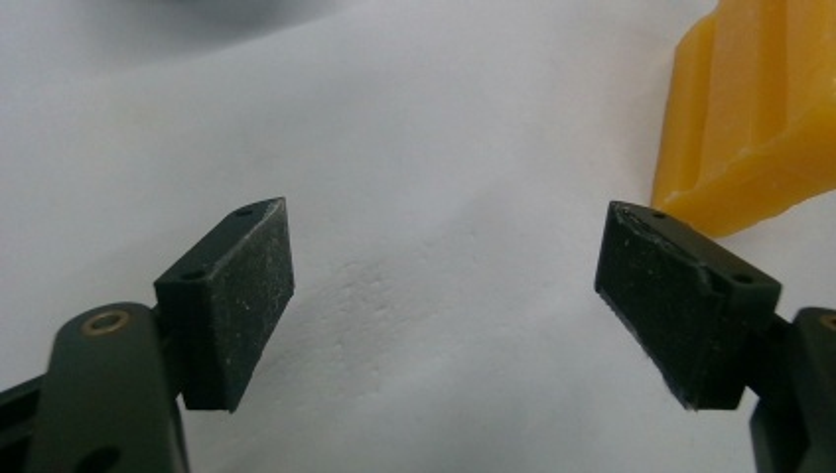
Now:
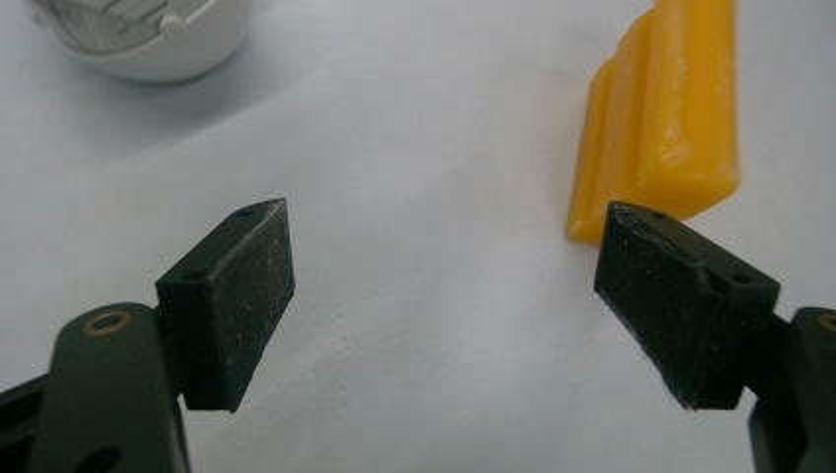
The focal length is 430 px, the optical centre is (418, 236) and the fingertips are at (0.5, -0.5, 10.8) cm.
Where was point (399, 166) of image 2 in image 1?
[456, 112]
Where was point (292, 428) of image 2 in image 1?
[308, 414]
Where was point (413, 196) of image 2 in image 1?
[471, 147]
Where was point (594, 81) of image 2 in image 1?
[683, 44]
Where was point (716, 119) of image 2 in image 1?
out of view
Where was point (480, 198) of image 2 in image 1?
[550, 157]
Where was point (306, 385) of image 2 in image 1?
[328, 359]
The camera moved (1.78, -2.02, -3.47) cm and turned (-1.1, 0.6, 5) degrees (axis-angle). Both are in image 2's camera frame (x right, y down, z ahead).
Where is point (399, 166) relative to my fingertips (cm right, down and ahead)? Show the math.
Match in image 1: (456, 112)
Lens distortion: small
With the camera's turn undone = (456, 112) rotated by (1.1, -0.6, -5) degrees = (440, 100)
Shift in y = 100 - 166 = -66 px
Pixels from centre = 100 - 236 = -136 px
Depth = (focal length * move down - pixels from centre * move ahead) / shift = (430 * (-2.02) - (-136) * (-3.47)) / (-66) = (-868.6 - 471.92) / (-66) = -1340.52 / (-66) = 20.3 cm
Right of the camera = (x - centre x) * depth / focal length = (399 - 418) * 20.3 / 430 = -0.9 cm
Down from the camera = (y - centre y) * depth / focal length = (166 - 236) * 20.3 / 430 = -3.3 cm
Offset = (right, down, depth) - fingertips = (-0.9, -3.3, 20.3) - (0.5, -0.5, 10.8) = (-1.4, -2.8, 9.5) cm
Is that point where the fingertips would close? no
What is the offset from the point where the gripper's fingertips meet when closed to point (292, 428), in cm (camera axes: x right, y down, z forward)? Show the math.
Match in image 1: (308, 414)
Lens distortion: small
With the camera's turn undone = (308, 414) rotated by (1.1, -0.6, -5) degrees = (320, 414)
Shift in x = 320 - 292 = 28 px
Pixels from centre = 320 - 418 = -98 px
Depth = (focal length * move right - pixels from centre * move ahead) / shift = (430 * 1.78 - (-98) * (-3.47)) / 28 = (765.4 - 340.06) / 28 = 425.34 / 28 = 15.2 cm
Right of the camera = (x - centre x) * depth / focal length = (292 - 418) * 15.2 / 430 = -4.5 cm
Down from the camera = (y - centre y) * depth / focal length = (428 - 236) * 15.2 / 430 = 6.8 cm
Offset = (right, down, depth) - fingertips = (-4.5, 6.8, 15.2) - (0.5, -0.5, 10.8) = (-5.0, 7.3, 4.4) cm
Is that point where the fingertips would close? no
